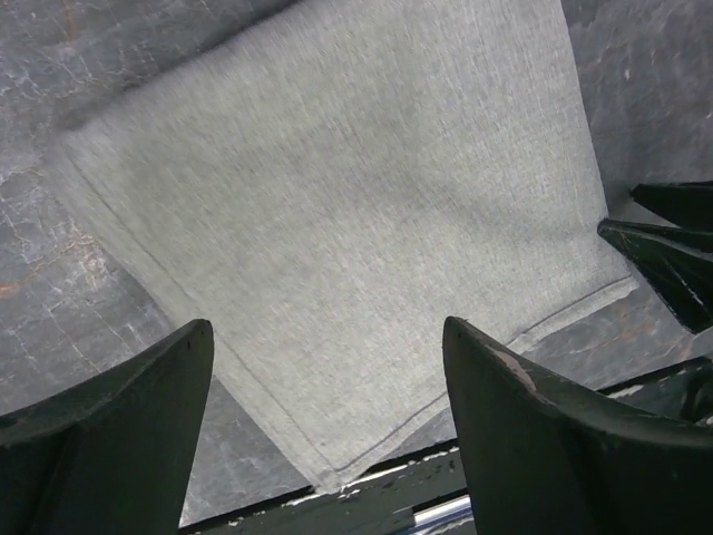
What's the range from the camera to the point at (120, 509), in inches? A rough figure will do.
The depth is 3 inches.
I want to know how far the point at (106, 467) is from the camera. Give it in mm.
77 millimeters.
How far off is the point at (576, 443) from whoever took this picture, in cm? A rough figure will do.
Estimated at 7 centimeters.
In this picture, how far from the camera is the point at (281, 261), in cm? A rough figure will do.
It's roughly 25 centimeters from the lens.
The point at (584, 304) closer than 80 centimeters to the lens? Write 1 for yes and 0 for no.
1
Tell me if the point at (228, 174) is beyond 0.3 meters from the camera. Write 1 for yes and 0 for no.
0
